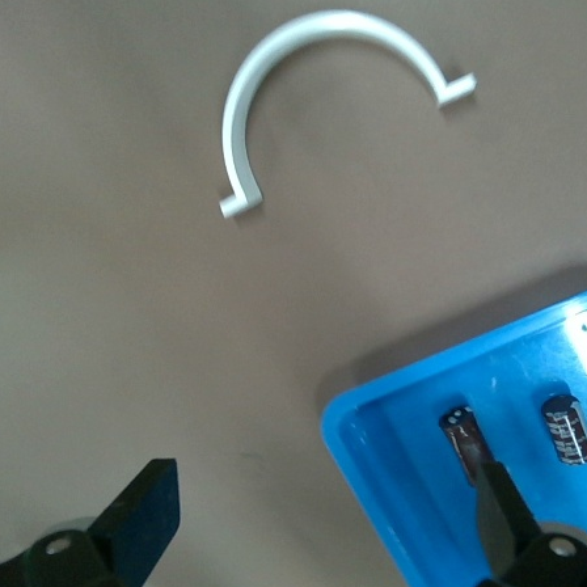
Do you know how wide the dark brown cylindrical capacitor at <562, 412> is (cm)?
approx. 2.6 cm

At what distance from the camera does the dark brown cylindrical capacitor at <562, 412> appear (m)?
approx. 0.381 m

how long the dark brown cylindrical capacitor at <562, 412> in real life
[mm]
approx. 54 mm

